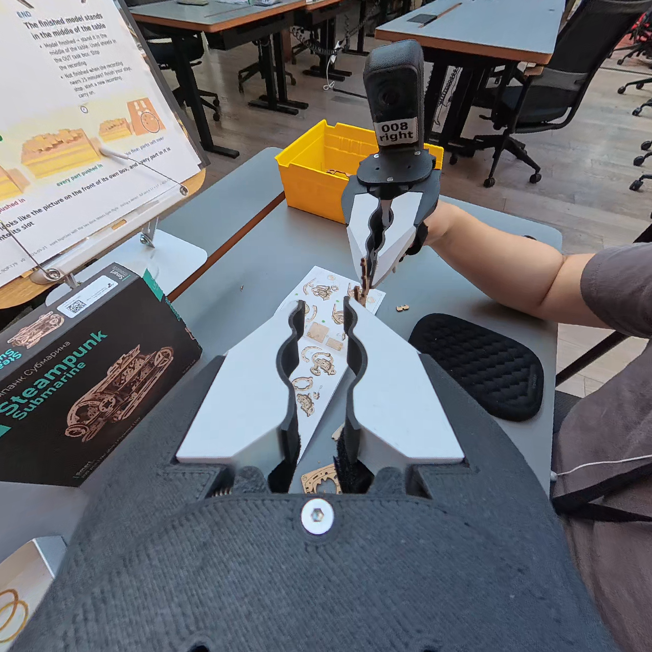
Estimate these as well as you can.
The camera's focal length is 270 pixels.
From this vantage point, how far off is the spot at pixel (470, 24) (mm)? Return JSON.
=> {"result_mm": 1376}
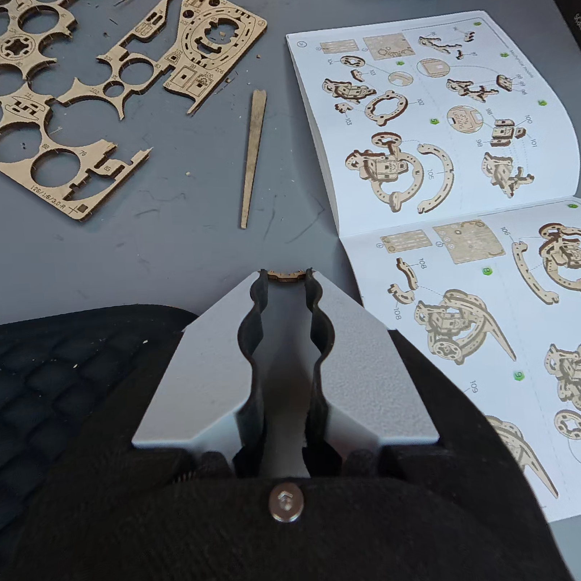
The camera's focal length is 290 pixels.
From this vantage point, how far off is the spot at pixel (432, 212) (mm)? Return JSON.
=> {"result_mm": 163}
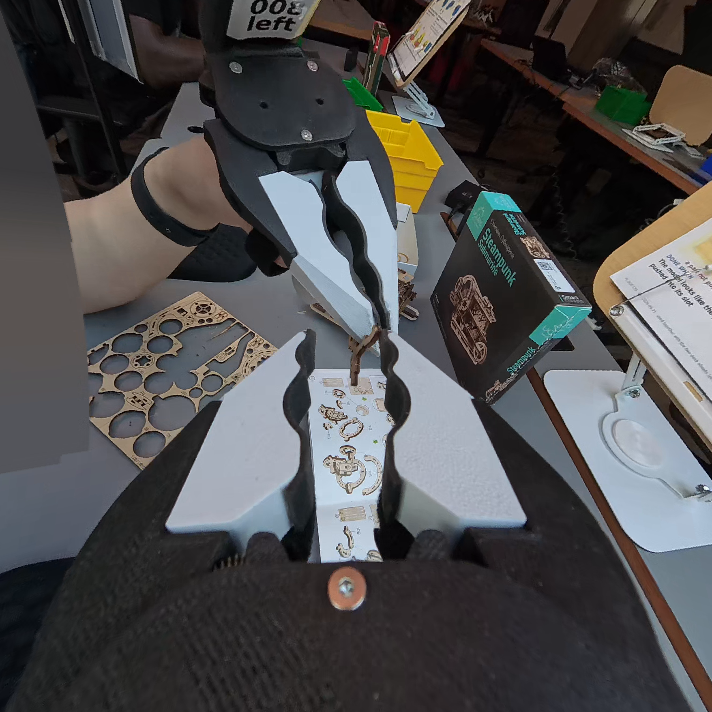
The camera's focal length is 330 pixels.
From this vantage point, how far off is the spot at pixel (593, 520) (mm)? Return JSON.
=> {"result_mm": 63}
